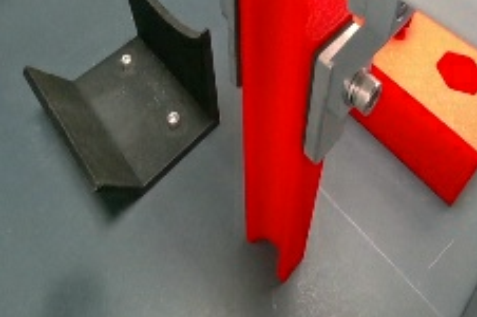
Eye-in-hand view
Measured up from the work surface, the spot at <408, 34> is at 5.0 centimeters.
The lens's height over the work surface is 22.1 centimeters.
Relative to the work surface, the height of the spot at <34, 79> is 3.7 centimeters.
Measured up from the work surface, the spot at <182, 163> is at 0.0 centimeters.
